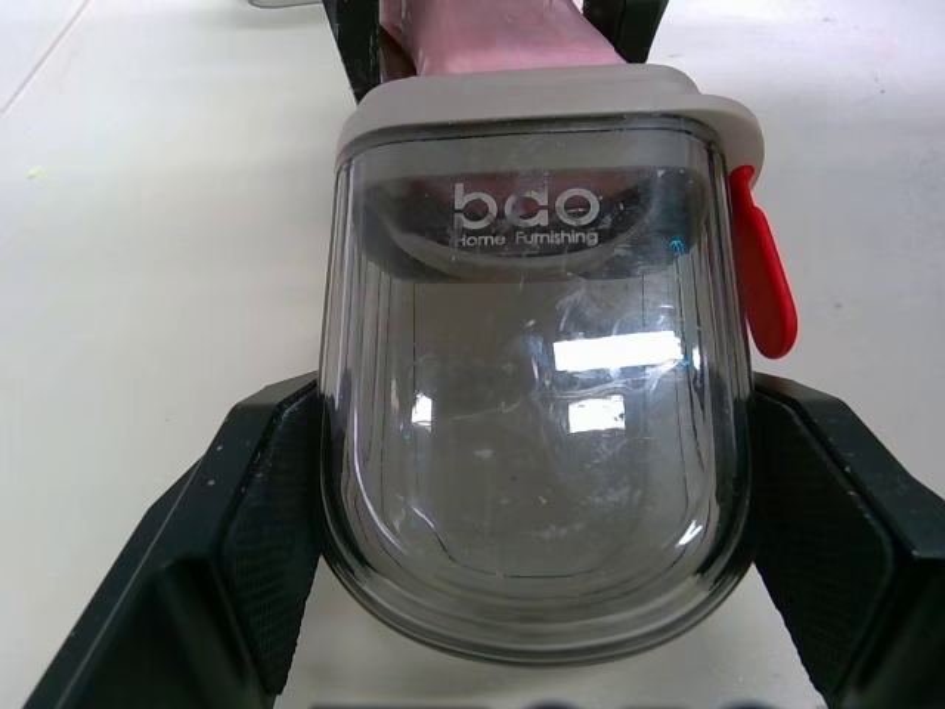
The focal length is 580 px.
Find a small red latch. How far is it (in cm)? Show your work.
Location: (764, 282)
Opposite edges: (733, 171), (783, 356)
Size in pixels = √((783 − 733)² + (356 − 171)²) = 192 px
True size ≈ 3.3 cm
Distance = focal length × true size / size in pixels = 580 × 3.3 / 192 = 10.0 cm
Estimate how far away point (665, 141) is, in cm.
9.0
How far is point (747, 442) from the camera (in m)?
0.083
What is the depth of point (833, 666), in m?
0.067
